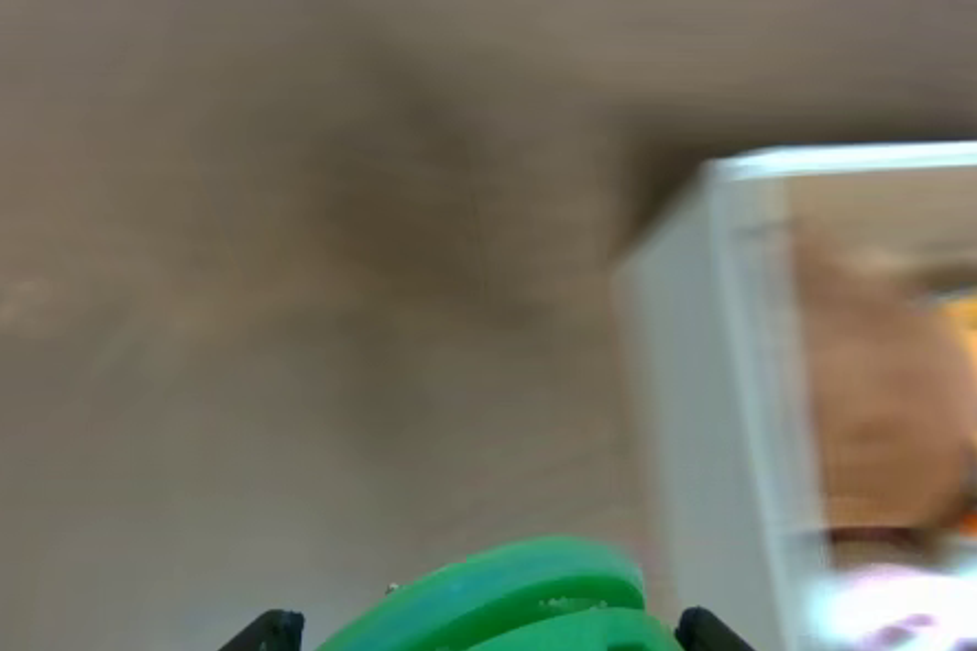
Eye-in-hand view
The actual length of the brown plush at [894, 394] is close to three inches.
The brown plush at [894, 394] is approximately two inches in width.
